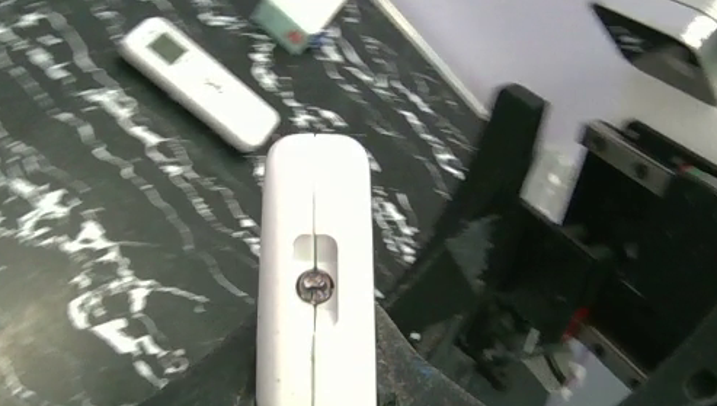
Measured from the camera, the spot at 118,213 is 16.8 inches away.
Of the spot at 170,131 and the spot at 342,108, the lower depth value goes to the spot at 170,131.
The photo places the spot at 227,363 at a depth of 3.9 inches.
